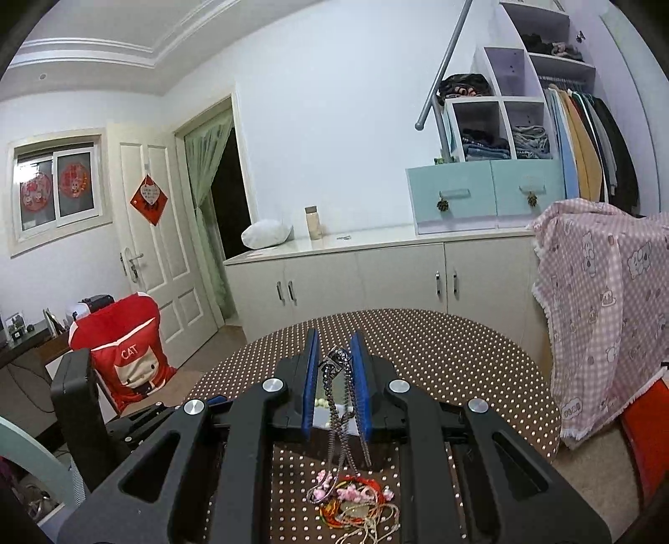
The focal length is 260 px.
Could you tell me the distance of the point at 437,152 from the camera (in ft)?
3.988

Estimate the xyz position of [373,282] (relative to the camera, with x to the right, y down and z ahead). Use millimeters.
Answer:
(166, 42, 1091)

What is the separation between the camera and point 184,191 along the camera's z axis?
79.00 inches

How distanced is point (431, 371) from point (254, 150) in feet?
5.785

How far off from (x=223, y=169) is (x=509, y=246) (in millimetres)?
2328

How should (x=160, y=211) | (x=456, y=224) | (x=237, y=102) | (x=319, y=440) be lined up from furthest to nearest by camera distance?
(x=160, y=211), (x=237, y=102), (x=456, y=224), (x=319, y=440)

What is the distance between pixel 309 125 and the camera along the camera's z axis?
1.422 m

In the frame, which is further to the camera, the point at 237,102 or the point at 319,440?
the point at 237,102

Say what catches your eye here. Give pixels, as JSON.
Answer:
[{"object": "limp beaded chain", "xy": [341, 419]}]

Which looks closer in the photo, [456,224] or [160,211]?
[456,224]

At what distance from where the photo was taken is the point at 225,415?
0.223 feet

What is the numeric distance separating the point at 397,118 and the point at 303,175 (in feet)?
2.223

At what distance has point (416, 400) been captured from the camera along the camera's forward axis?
0.069 m

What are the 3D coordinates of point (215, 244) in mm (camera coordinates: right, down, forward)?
(-1219, -291, 2457)

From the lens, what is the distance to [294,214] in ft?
5.399

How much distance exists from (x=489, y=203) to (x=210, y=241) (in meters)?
2.394

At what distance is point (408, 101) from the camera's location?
1.172 metres

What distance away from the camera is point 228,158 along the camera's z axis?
2048 mm
